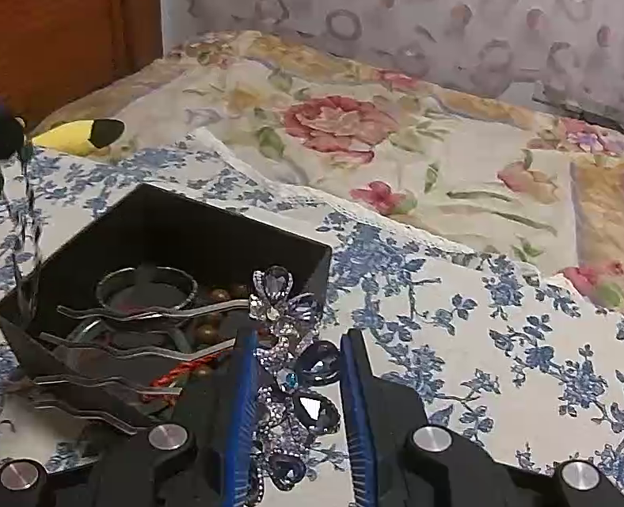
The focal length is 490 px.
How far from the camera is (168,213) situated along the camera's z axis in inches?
11.32

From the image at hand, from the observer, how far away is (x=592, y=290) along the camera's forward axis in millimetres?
707

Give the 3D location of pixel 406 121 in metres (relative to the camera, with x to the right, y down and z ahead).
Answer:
(0.228, -0.313, 1.124)

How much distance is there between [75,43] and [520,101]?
1719mm

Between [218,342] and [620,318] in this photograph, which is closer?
[218,342]

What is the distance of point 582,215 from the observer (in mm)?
880

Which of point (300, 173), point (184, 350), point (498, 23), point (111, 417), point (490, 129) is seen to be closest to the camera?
point (111, 417)

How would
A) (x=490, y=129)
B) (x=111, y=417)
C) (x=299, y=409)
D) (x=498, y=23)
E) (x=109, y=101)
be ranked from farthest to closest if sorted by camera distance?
(x=498, y=23)
(x=490, y=129)
(x=109, y=101)
(x=111, y=417)
(x=299, y=409)

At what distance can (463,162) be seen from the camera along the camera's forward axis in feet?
3.301

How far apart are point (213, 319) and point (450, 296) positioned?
153 millimetres

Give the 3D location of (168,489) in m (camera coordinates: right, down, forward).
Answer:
(-0.023, 0.039, 0.071)

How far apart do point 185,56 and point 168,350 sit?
3.933ft

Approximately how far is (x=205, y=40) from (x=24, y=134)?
4.321 feet

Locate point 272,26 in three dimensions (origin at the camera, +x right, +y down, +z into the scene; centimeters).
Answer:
(-17.3, -101.9, 202.6)

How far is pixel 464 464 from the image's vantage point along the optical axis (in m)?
0.074

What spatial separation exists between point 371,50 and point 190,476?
211.3 cm

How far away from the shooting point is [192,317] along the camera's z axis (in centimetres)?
26.8

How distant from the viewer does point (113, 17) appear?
1.151m

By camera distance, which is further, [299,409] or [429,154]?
[429,154]

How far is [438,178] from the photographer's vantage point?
0.948 m

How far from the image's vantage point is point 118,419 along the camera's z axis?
7.77 inches

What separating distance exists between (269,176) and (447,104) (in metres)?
0.589

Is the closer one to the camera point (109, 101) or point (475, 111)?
point (109, 101)
